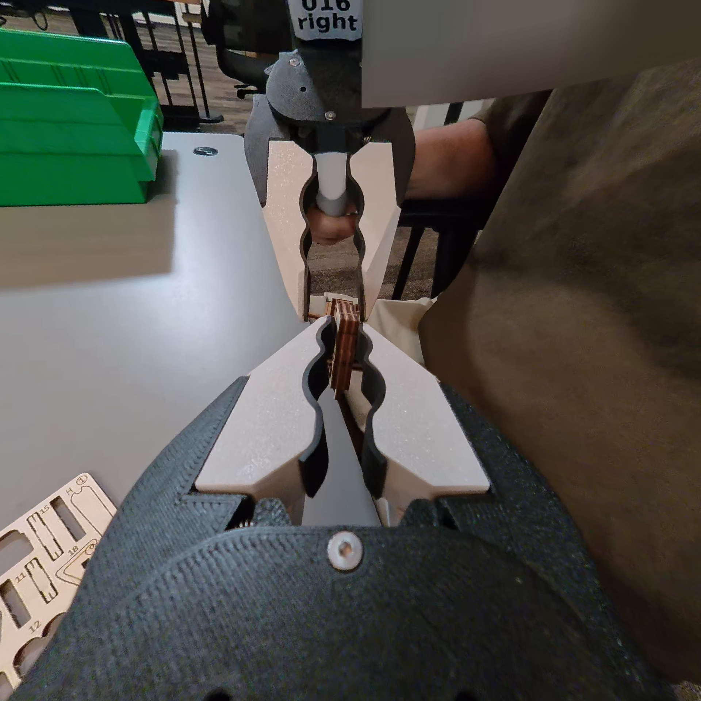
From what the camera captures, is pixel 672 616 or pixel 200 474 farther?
pixel 672 616

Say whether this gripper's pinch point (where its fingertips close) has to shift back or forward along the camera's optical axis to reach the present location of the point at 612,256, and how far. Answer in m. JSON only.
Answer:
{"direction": "forward", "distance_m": 0.033}

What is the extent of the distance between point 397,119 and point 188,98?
11.355ft

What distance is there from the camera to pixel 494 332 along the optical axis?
252 mm

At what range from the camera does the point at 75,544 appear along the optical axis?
143mm

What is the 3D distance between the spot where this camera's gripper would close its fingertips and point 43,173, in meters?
0.36

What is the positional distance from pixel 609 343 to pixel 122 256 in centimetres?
39.8

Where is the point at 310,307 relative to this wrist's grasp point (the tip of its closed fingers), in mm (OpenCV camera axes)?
(-41, -29, 149)

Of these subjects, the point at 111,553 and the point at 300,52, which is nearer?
the point at 111,553

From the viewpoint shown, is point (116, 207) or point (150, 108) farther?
point (150, 108)

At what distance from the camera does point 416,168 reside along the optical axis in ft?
1.06

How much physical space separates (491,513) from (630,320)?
0.19 m

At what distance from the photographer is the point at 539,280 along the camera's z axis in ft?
0.77

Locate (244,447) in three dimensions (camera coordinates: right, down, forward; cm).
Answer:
(-2.6, 2.4, 7.2)

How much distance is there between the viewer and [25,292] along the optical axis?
0.24m

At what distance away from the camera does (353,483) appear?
0.585 feet

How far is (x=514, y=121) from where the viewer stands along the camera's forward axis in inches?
11.71

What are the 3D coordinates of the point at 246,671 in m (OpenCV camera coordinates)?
(-0.014, 0.042, 0.038)

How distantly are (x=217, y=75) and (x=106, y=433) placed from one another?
452.9cm

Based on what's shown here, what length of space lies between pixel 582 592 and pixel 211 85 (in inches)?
168.72

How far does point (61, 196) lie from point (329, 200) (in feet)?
1.02

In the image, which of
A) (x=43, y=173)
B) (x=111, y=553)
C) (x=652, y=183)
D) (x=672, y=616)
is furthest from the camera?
(x=43, y=173)

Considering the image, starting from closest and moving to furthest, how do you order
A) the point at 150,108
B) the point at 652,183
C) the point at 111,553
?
1. the point at 111,553
2. the point at 652,183
3. the point at 150,108

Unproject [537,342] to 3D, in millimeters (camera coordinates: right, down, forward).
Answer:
(141, -6, 221)

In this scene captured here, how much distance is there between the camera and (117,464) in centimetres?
16.8

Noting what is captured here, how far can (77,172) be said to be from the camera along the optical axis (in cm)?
29.4

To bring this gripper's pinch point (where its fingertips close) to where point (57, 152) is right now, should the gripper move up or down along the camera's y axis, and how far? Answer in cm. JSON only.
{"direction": "up", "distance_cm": 17.1}
